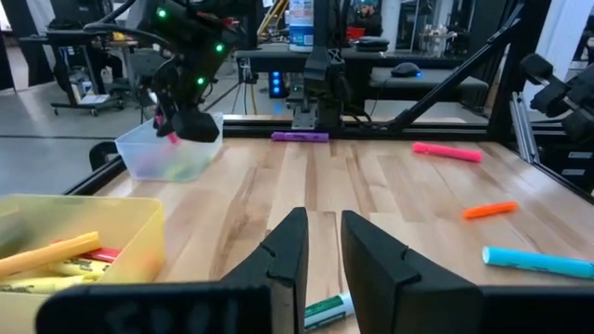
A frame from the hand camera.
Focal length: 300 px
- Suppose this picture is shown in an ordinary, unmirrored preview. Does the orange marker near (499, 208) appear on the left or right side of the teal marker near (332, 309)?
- right
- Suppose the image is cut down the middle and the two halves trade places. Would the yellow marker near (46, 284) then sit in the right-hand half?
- yes
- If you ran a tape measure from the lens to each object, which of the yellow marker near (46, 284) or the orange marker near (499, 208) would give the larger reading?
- the orange marker
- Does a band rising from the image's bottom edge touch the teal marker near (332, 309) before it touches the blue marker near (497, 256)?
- yes
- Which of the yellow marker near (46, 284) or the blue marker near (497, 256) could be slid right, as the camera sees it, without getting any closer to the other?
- the blue marker
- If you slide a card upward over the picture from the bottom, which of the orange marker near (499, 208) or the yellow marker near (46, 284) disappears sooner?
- the yellow marker
